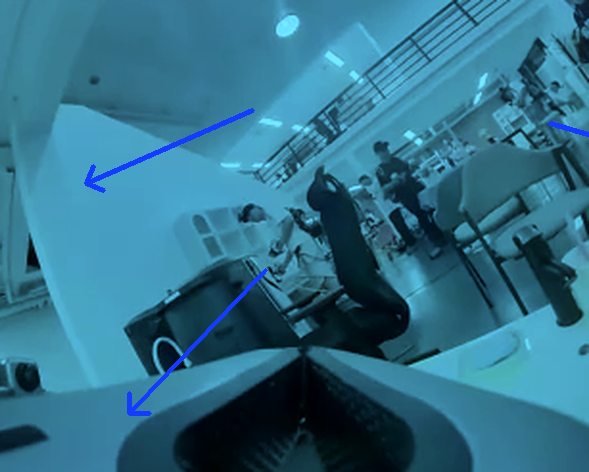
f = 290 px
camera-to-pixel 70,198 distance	5.0 feet
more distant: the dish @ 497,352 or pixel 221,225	pixel 221,225
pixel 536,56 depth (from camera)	14.2 feet
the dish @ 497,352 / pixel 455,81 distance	20.5 feet
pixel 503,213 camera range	4.4 feet
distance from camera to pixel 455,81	15.9 feet
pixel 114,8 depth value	11.4 feet
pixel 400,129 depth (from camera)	18.4 feet
